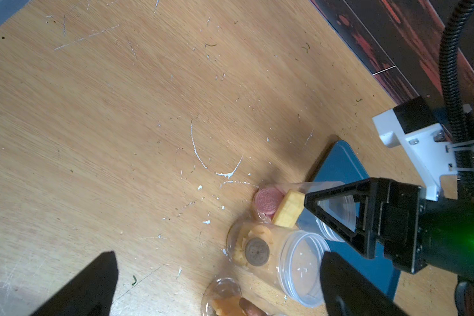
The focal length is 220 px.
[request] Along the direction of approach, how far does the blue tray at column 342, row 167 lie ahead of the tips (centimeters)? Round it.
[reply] Approximately 32 cm.
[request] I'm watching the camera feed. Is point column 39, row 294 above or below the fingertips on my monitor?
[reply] Point column 39, row 294 appears below the fingertips in the photo.
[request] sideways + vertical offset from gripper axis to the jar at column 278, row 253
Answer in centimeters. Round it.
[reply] Aligning the claw with the jar at column 278, row 253 in gripper coordinates takes 7 cm to the right and 12 cm down.
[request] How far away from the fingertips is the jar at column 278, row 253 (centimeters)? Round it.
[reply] I'd put it at 17 cm.
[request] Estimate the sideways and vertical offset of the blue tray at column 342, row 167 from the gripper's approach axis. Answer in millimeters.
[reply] It's 270 mm to the right and 163 mm down in the gripper's frame.
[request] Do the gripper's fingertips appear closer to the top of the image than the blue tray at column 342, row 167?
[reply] No.
